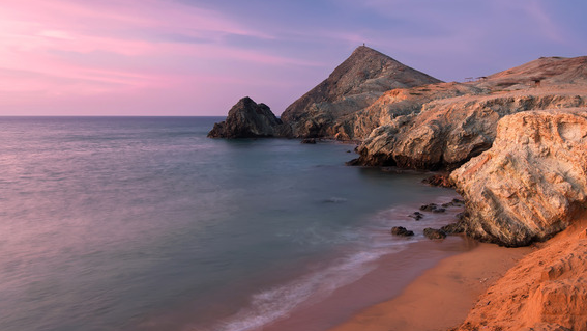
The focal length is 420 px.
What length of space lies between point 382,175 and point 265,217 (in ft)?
41.1

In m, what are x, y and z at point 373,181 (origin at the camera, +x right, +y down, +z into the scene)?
(5.37, 1.06, 27.80)

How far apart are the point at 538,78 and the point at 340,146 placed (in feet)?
76.4

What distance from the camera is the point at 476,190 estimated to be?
1332 cm

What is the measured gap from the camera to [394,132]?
109 feet

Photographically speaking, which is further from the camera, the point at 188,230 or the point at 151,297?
the point at 188,230

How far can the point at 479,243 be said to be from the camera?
13.3 meters

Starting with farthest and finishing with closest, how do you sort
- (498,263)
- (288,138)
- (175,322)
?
(288,138), (498,263), (175,322)

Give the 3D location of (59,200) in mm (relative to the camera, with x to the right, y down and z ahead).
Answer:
(-13054, 1989, 23470)

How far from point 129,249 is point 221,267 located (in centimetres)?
402

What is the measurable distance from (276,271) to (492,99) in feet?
76.7

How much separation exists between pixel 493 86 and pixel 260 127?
128ft

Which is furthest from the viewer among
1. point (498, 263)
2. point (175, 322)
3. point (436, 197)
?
point (436, 197)

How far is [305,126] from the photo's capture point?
66725 millimetres

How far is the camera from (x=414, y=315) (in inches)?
348

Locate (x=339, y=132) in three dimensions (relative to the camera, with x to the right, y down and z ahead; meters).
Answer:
(6.83, -4.89, 62.06)

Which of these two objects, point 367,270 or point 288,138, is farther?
point 288,138

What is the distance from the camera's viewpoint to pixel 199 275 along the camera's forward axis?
12278mm

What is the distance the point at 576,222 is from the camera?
11986 mm

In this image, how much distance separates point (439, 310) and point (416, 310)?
0.48 m

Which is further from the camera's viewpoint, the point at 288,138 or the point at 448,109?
the point at 288,138

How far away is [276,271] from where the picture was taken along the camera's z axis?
40.9ft

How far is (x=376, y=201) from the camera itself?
71.2ft
